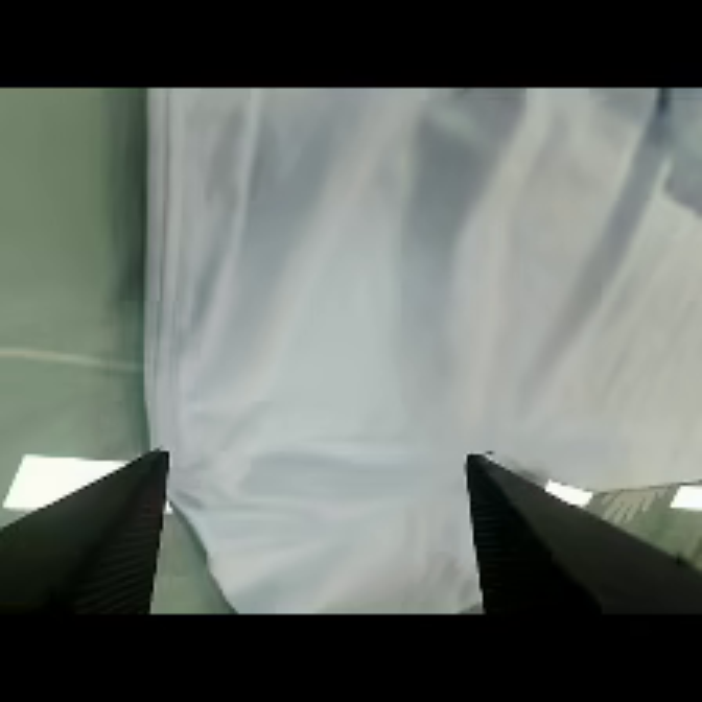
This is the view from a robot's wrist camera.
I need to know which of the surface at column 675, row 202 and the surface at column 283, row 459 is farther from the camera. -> surface at column 675, row 202
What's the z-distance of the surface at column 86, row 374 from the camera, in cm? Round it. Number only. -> 21
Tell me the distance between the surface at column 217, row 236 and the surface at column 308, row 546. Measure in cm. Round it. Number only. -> 14
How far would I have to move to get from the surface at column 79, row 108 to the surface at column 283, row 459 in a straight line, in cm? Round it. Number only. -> 14
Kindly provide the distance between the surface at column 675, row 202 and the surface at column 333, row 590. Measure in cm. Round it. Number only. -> 25
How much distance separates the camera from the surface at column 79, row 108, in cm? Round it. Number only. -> 18
